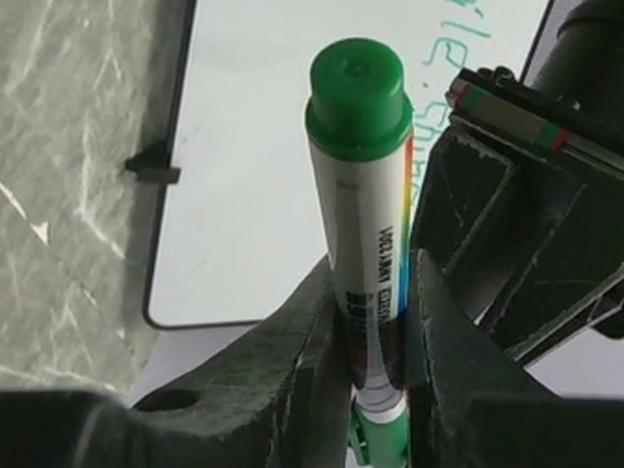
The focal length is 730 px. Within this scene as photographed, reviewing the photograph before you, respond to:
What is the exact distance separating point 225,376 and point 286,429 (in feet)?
0.06

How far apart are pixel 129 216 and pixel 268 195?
0.357 ft

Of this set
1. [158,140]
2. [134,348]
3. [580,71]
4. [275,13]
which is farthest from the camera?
[134,348]

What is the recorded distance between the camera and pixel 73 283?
548 millimetres

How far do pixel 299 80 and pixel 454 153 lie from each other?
0.39 metres

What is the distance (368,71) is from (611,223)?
0.359ft

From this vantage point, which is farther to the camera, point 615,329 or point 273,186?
point 273,186

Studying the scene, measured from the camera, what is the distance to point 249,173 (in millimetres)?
591

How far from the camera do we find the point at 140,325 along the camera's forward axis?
692mm

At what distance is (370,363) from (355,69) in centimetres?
6.4

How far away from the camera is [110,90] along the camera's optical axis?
49.4cm

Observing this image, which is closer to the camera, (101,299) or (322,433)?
(322,433)

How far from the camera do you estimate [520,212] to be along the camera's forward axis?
183 mm

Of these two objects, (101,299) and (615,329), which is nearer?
(615,329)

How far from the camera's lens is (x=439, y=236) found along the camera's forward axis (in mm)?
181

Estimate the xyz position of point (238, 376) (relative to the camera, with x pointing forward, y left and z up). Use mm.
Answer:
(90, 8, -17)

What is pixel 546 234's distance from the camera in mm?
171

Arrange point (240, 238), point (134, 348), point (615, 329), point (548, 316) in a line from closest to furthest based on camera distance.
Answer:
point (548, 316) < point (615, 329) < point (240, 238) < point (134, 348)

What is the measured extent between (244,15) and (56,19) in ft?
0.46

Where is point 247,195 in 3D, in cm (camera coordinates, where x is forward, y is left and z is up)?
(60.3, 5.1, 3.2)

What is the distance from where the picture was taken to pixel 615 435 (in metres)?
0.03

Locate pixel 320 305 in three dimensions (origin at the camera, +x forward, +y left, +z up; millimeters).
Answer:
(116, -2, -11)

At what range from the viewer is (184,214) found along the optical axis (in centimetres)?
59.4
